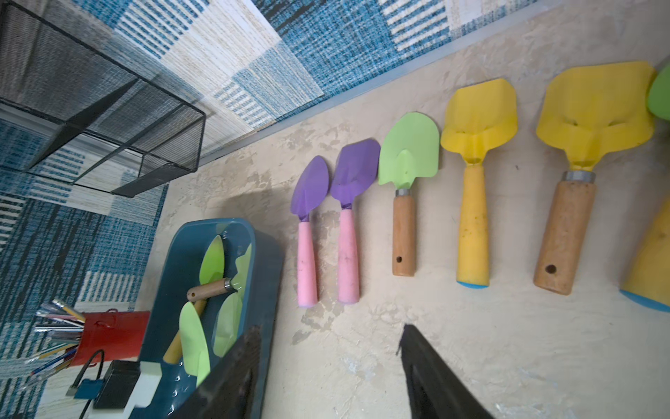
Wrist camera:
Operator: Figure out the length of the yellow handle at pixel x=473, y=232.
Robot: 10.1 cm
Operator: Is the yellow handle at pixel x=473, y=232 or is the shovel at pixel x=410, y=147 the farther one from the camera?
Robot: The shovel
